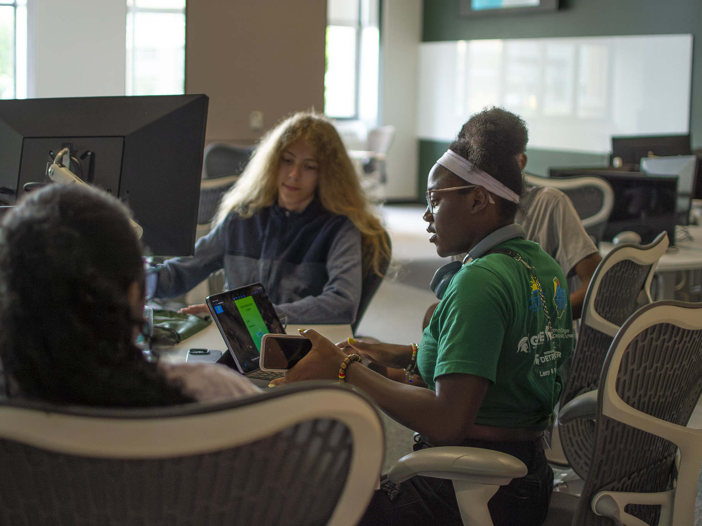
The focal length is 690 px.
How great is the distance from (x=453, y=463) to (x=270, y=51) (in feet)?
11.1

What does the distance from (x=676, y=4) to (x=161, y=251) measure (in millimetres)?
6468

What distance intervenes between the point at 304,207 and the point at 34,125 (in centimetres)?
84

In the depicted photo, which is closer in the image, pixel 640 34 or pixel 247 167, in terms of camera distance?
pixel 247 167

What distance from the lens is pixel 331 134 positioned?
2.18 m

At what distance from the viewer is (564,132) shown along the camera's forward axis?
25.3ft

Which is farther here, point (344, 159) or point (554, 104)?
point (554, 104)

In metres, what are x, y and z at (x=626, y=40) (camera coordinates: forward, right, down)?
(6.92, 2.75, -2.22)

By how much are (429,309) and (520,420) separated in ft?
1.71

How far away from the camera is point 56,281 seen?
0.63 meters

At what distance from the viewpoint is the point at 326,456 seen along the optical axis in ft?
2.11

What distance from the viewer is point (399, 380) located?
4.97 ft

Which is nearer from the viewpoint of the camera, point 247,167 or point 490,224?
point 490,224

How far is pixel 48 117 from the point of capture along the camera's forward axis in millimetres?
1556

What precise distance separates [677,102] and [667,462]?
6.10m

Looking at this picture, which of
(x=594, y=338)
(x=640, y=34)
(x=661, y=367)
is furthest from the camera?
(x=640, y=34)

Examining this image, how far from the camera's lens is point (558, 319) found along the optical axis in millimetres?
1305

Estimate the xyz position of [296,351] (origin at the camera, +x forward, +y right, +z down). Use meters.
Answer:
(1.32, -0.10, 0.17)

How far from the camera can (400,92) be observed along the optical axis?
376 inches

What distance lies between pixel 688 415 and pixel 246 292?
91 centimetres

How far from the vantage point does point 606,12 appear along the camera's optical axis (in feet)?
23.4

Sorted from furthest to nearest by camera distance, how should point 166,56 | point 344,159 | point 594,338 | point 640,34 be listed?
point 166,56 → point 640,34 → point 344,159 → point 594,338

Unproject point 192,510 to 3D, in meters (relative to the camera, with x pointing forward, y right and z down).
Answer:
(0.64, -0.15, 0.23)
